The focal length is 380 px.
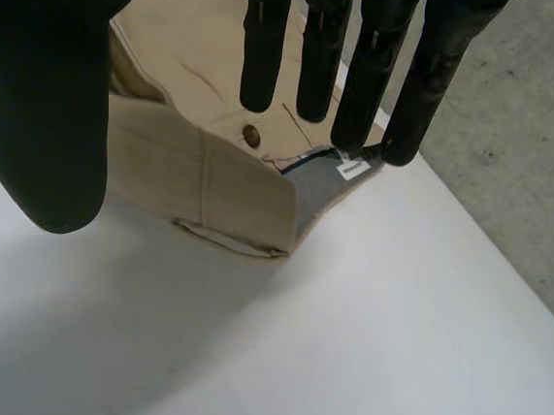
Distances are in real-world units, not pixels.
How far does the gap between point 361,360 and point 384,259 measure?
108 millimetres

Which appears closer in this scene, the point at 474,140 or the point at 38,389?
the point at 38,389

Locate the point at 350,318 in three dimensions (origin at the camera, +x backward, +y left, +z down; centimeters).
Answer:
(-31.8, -6.0, 9.1)

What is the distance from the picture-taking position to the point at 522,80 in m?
0.540

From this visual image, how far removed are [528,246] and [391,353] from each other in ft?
1.193

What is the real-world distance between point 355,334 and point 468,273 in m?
0.223

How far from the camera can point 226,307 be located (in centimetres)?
26.2

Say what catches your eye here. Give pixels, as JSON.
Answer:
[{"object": "shorts", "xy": [178, 175]}, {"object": "small white label", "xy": [351, 170]}]

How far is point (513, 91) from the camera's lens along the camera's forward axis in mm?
548

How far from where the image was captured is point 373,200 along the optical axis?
0.419 meters

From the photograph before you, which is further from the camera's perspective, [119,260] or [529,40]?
[529,40]

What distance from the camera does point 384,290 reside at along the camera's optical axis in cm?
35.6

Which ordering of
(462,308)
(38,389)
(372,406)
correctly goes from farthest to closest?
(462,308) → (372,406) → (38,389)

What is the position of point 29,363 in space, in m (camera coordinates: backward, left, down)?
(-0.189, 0.126, 0.079)

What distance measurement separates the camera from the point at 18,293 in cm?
20.1

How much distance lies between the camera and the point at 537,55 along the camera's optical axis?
52.7 cm

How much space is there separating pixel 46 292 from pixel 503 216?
1.948ft

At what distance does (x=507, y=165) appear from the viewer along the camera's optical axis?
0.565m
